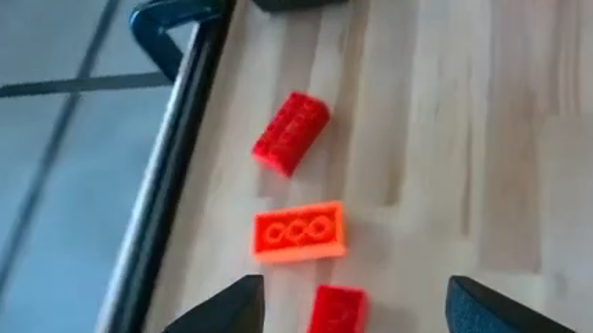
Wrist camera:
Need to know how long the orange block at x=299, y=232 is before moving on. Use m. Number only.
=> 0.066
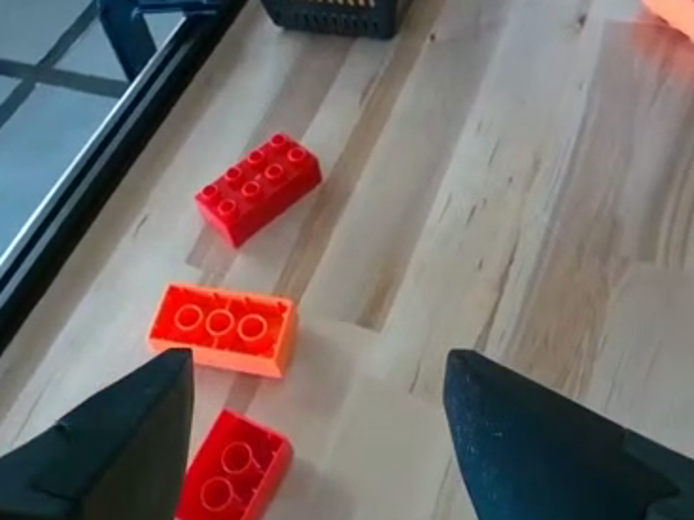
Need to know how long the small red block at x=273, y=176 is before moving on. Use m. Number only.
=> 0.065
